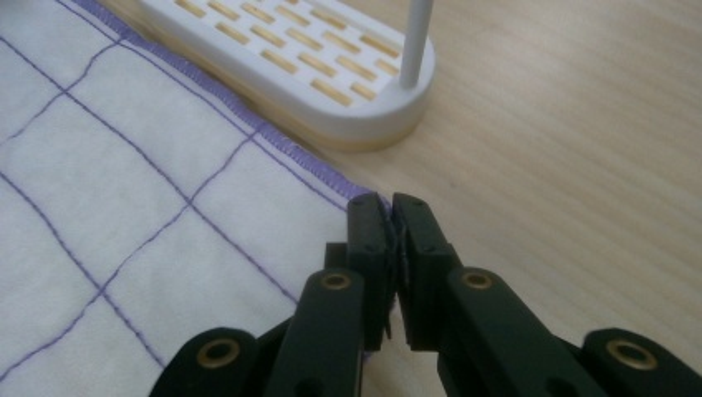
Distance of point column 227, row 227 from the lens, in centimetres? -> 13.6 centimetres
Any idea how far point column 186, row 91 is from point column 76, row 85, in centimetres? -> 5.6 centimetres
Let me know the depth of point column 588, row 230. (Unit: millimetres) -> 144 millimetres
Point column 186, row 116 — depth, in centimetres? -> 16.9 centimetres
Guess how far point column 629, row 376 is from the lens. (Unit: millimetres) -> 50 millimetres
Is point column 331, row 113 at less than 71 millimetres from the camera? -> No
